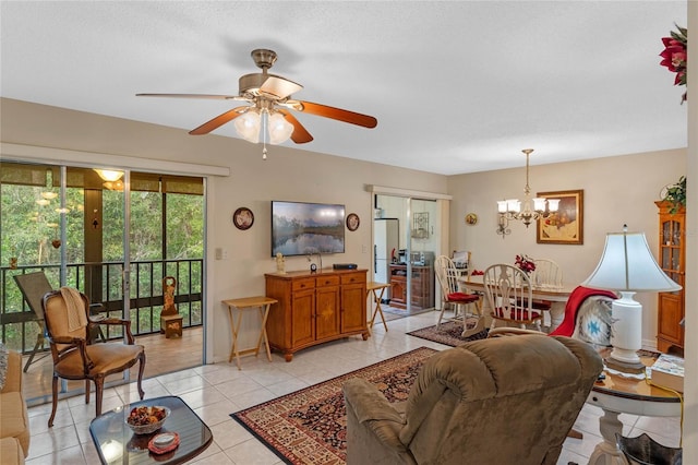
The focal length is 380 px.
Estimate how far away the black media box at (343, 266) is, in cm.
479.3
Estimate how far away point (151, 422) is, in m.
1.932
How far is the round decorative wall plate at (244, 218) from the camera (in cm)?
425.8
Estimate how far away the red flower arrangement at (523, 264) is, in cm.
444.5
